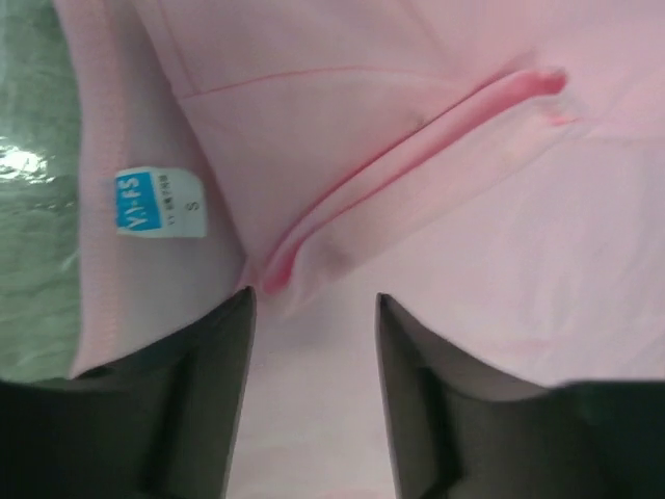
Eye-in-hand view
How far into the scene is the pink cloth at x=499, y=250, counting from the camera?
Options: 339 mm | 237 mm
237 mm
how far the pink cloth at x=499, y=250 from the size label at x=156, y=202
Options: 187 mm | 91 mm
187 mm
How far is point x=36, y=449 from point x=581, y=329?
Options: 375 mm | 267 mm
375 mm
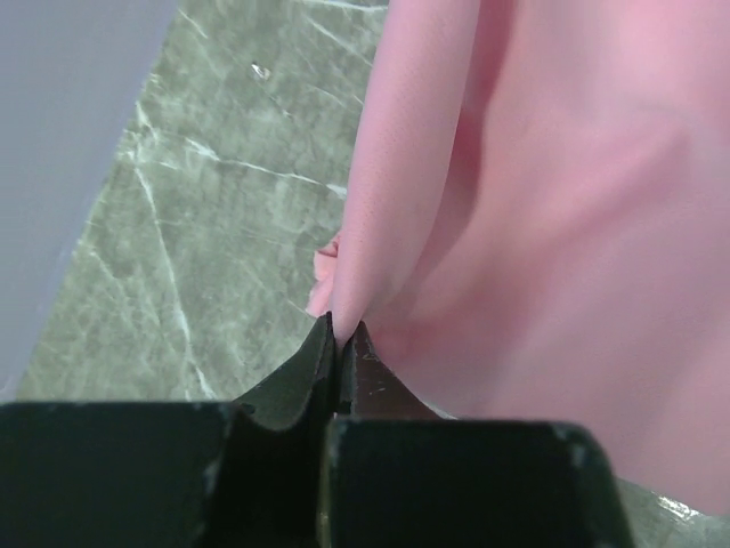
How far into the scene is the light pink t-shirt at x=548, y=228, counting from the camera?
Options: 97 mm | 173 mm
173 mm
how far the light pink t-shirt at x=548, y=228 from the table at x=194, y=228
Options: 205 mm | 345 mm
205 mm
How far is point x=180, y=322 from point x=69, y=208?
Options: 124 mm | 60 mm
124 mm
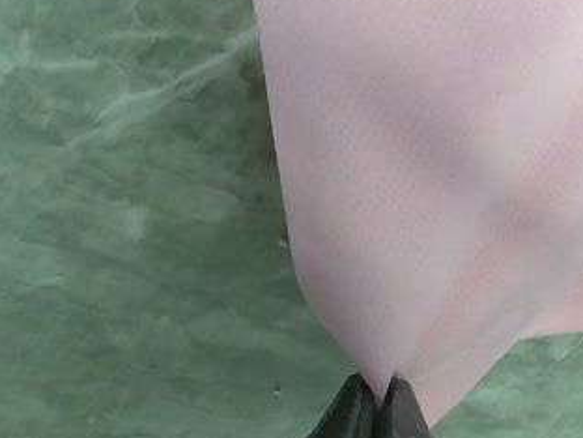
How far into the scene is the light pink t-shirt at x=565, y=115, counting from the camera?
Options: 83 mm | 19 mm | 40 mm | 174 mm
174 mm
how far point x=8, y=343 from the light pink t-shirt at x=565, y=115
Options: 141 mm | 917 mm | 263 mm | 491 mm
141 mm
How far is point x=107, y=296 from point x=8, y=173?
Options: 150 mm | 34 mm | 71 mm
34 mm
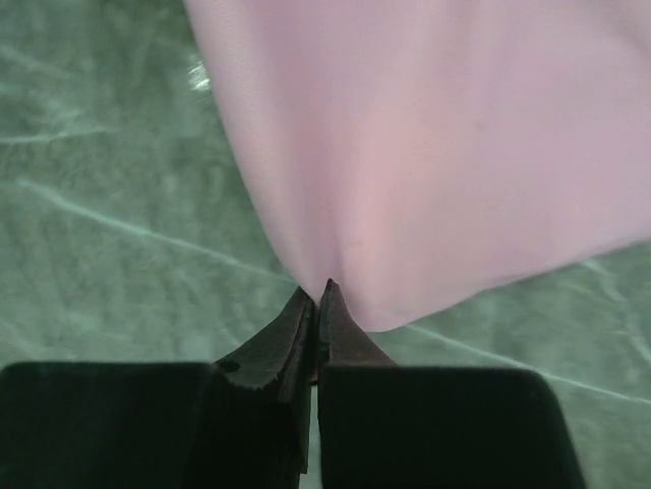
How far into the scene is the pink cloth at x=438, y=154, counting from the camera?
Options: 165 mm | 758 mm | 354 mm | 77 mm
165 mm
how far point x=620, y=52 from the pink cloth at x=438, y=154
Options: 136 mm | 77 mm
77 mm
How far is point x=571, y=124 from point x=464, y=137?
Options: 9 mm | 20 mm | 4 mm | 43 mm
43 mm
